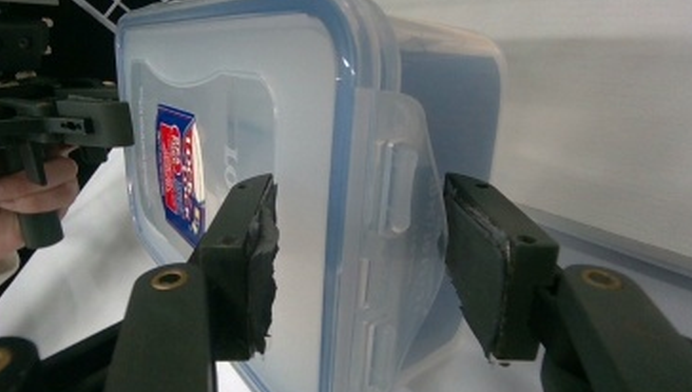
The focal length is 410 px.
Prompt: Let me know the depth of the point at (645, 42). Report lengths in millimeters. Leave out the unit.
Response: 157

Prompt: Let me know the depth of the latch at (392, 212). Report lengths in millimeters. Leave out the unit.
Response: 84

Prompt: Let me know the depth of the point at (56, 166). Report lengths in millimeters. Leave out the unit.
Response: 271

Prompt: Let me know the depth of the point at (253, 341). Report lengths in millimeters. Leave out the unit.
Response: 73

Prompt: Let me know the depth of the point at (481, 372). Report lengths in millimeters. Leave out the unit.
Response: 151

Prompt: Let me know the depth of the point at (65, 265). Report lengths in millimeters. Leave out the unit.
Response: 388

